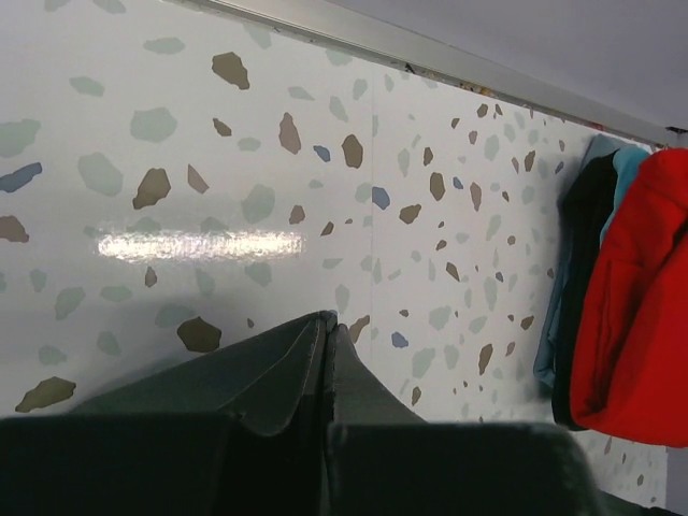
I need to know which of pixel column 77, row 331 and pixel column 390, row 146 is farther from the camera.
Answer: pixel column 390, row 146
Given 80cm, is pixel column 578, row 346 nearer the camera than that? Yes or no?
Answer: yes
Let me know the depth of pixel column 597, row 191.
Answer: 33.9cm
What's the depth of pixel column 303, row 90 in this frame?
Answer: 22.2cm
